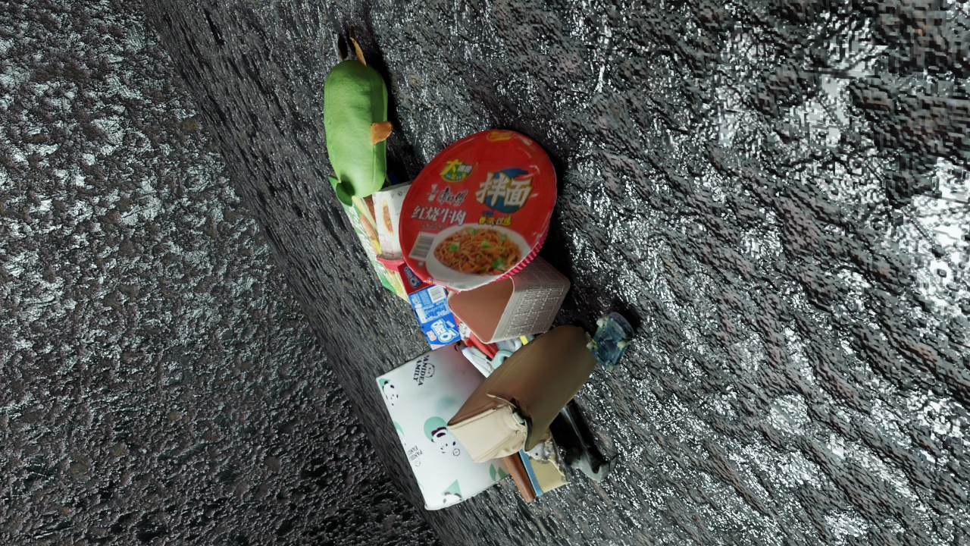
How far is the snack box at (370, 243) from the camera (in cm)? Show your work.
Edge pixels: (353, 197), (403, 300)
Real span ≈ 19.5 cm
Span in the image = √((403 − 353)² + (300 − 197)²) = 114 px
Focal length ≈ 700 px
Depth = focal length × real span ÷ span in the image = 700 × 19.5 ÷ 114 = 119.7 cm
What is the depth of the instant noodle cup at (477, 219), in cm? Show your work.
Edge pixels: (477, 133), (477, 288)
Real span ≈ 17.1 cm
Span in the image = 288 − 133 = 155 px
Depth = focal length × real span ÷ span in the image = 700 × 17.1 ÷ 155 = 77.2 cm
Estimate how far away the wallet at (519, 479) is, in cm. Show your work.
Edge pixels: (509, 455), (532, 501)
Real span ≈ 8.3 cm
Span in the image = √((532 − 509)² + (501 − 455)²) = 51 px
Depth = focal length × real span ÷ span in the image = 700 × 8.3 ÷ 51 = 113.9 cm
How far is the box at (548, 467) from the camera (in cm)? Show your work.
Edge pixels: (536, 445), (554, 489)
Real span ≈ 7.4 cm
Span in the image = √((554 − 536)² + (489 − 445)²) = 48 px
Depth = focal length × real span ÷ span in the image = 700 × 7.4 ÷ 48 = 107.9 cm
